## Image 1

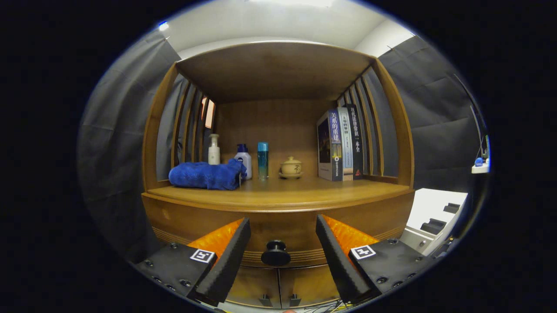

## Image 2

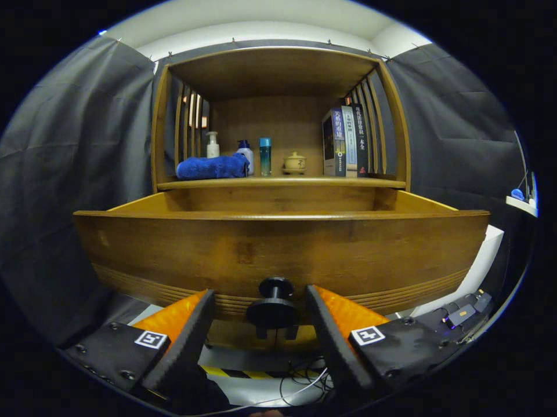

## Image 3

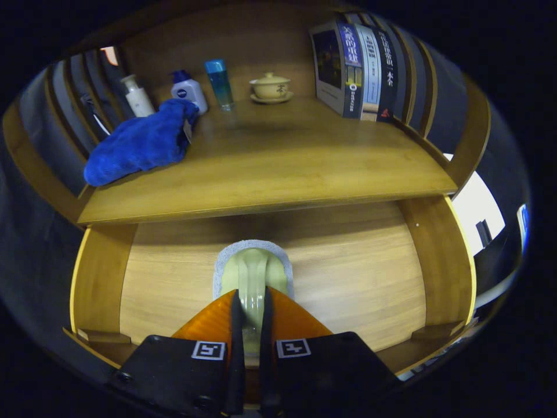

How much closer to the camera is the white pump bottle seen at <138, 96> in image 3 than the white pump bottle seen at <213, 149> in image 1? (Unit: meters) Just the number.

0.239

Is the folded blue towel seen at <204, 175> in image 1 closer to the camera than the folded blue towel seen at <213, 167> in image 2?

yes

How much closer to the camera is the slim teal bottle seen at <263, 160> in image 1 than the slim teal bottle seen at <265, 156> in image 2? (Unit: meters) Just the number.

0.130

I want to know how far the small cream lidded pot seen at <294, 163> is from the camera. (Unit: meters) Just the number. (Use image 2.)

0.626

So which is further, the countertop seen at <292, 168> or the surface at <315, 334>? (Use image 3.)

countertop seen at <292, 168>

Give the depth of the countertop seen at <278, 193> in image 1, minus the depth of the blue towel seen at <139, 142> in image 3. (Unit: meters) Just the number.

0.106

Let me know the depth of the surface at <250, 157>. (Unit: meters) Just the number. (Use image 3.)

0.218

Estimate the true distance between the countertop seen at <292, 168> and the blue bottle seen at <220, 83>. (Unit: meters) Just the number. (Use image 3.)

0.281

